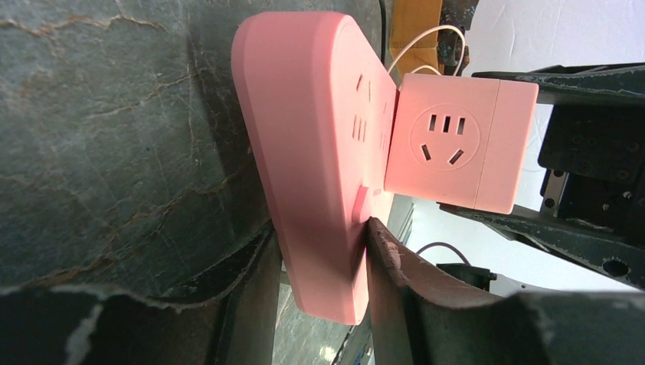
Nearer to camera: the spot at pixel (479, 334), or the spot at pixel (343, 56)? Use a full sentence. Checking the spot at pixel (479, 334) against the spot at pixel (343, 56), the one with less depth is the spot at pixel (479, 334).
Not the pixel distance, the real one: how far is the spot at pixel (343, 56) from the spot at pixel (237, 116)? Report lengths in cm. Use a full sentence. The spot at pixel (343, 56) and the spot at pixel (237, 116) are 5.8 centimetres apart.
Give me the range from the camera to the spot at pixel (620, 167). Report lengths in cm. Use a full sentence. Along the camera's viewing axis, the spot at pixel (620, 167) is 17.0 centimetres out.
How far off is the spot at pixel (616, 92) from whoever took this picture? Report lengths in cm. Use a full sentence. The spot at pixel (616, 92) lies at roughly 14.4 centimetres from the camera.
distance camera the spot at pixel (227, 180)
Report lengths in cm. Use a full sentence. In camera coordinates, the spot at pixel (227, 180) has a depth of 12.8 centimetres.
